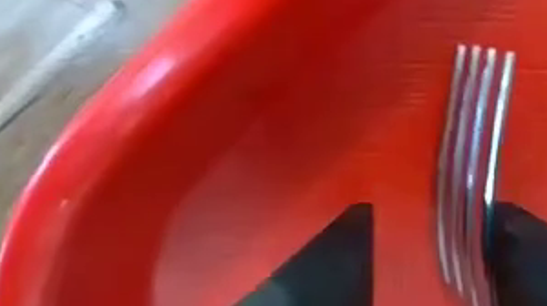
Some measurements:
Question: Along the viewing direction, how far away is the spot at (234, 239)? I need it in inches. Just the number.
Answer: 4.6

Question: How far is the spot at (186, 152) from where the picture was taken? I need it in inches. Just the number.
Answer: 4.2

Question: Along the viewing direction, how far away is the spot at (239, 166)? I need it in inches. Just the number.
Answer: 4.4

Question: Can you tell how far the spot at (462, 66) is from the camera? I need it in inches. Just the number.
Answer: 4.1

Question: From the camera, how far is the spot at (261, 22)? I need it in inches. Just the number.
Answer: 3.6

